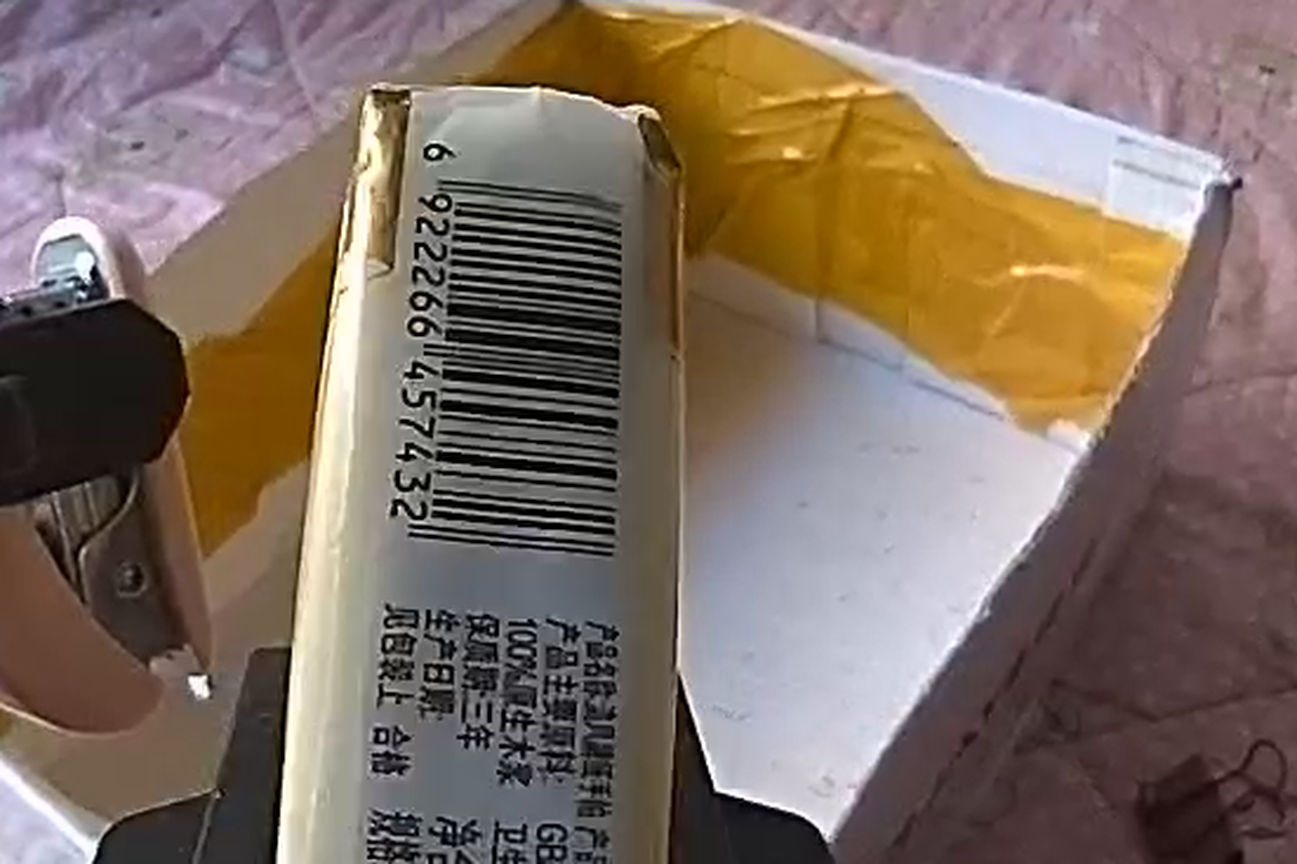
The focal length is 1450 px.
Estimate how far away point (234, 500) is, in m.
0.427
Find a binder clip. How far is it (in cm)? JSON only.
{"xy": [1218, 815], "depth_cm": 31.4}
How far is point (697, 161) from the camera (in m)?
0.477
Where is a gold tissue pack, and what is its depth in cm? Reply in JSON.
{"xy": [500, 615], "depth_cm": 8.9}
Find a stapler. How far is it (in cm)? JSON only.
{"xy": [111, 615], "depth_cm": 17.0}
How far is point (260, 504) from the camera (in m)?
0.437
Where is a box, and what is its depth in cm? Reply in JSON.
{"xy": [1029, 568], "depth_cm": 26.1}
